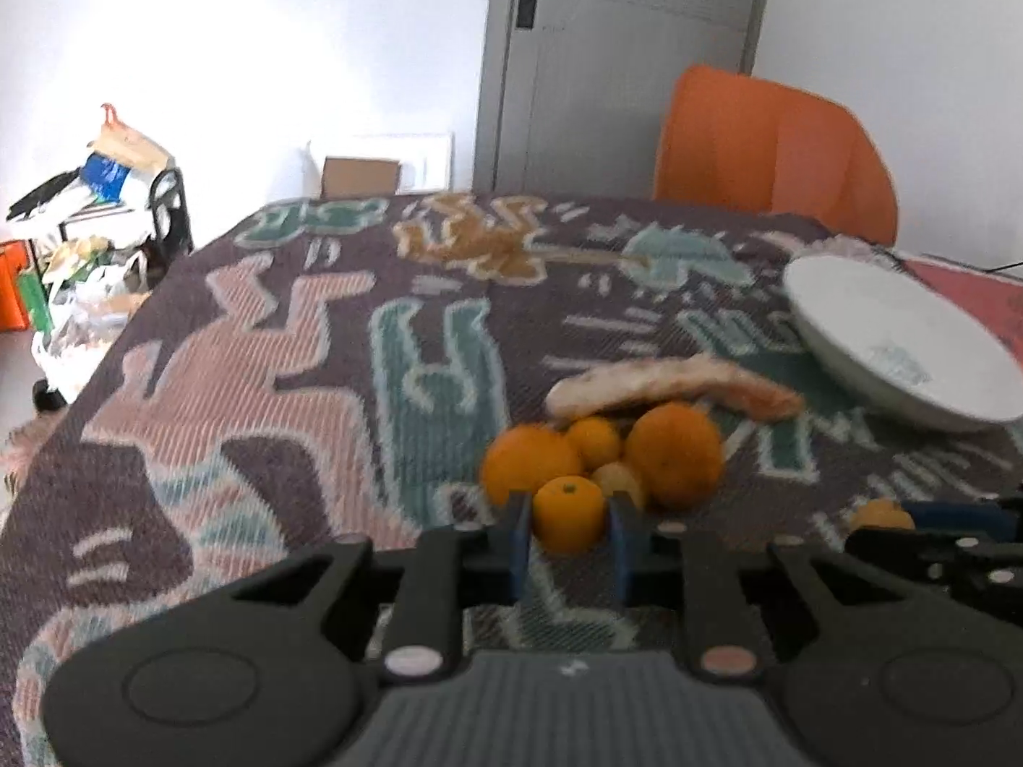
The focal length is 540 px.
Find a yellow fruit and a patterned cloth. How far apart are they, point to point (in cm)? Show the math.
Yellow fruit: pixel (568, 505), depth ≈ 13.2 cm
Patterned cloth: pixel (323, 374), depth ≈ 25.4 cm
Offset in the image plane ≈ 13.0 cm
Depth offset = 25.4 - 13.2 = 12.2 cm
Straight-line distance = sqrt(offset in the image plane^2 + depth offset^2) = sqrt(13.0^2 + 12.2^2) = 17.8 cm
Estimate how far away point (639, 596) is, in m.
0.10
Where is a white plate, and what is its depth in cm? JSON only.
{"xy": [877, 329], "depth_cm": 37.3}
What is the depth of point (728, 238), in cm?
46.4
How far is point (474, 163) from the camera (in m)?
1.60
